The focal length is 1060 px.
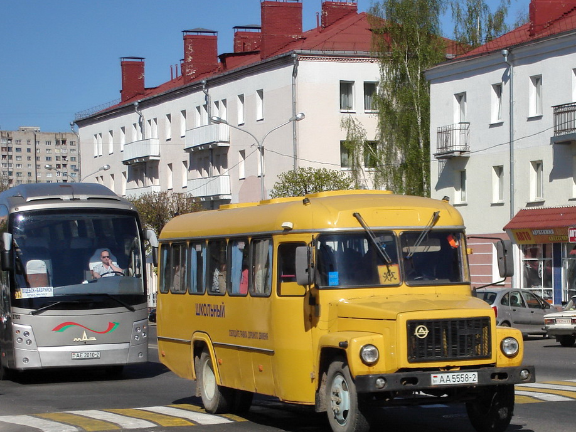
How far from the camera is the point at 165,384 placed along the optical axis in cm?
1921

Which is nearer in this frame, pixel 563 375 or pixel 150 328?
pixel 563 375

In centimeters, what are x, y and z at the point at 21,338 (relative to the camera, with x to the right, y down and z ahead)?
(-488, 224, 1936)

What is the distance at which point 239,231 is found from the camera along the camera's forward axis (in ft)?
42.7

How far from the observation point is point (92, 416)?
555 inches

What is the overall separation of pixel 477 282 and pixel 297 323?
32.5m

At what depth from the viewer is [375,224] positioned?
11.4 m

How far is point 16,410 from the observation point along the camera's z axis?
15.2 m

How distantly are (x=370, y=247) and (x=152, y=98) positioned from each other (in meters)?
61.1

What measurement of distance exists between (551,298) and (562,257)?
165cm

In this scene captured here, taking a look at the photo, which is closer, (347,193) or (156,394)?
(347,193)

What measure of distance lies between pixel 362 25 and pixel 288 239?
4807 cm

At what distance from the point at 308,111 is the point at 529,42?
1703cm

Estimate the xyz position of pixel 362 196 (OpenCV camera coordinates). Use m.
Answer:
(0.85, -0.22, 12.03)

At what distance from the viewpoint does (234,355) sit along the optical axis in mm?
12958

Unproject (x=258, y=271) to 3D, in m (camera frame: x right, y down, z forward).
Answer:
(-0.34, 0.65, 12.38)

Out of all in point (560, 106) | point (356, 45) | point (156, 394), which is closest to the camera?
point (156, 394)

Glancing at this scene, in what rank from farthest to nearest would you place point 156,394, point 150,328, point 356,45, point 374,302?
point 356,45, point 150,328, point 156,394, point 374,302

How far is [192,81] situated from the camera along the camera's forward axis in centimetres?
6776

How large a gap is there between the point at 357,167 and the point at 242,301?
139ft

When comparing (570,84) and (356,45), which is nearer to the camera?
(570,84)

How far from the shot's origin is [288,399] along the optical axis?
11.5 metres

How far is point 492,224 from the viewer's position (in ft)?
139
